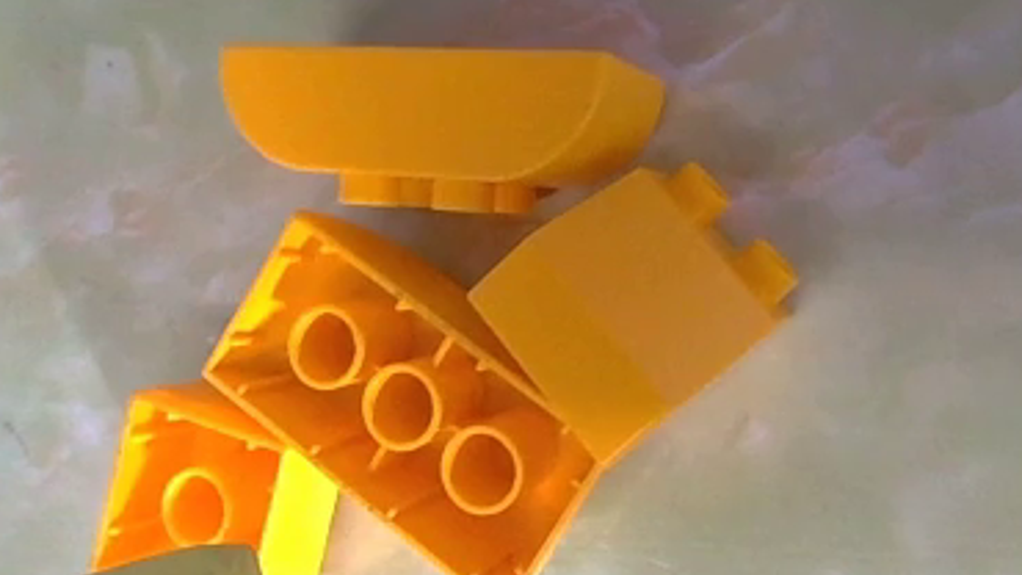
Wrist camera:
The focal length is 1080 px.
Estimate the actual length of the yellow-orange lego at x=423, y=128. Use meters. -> 0.06 metres
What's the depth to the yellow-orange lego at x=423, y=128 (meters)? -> 0.16 metres
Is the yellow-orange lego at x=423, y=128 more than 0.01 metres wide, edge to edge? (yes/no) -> yes
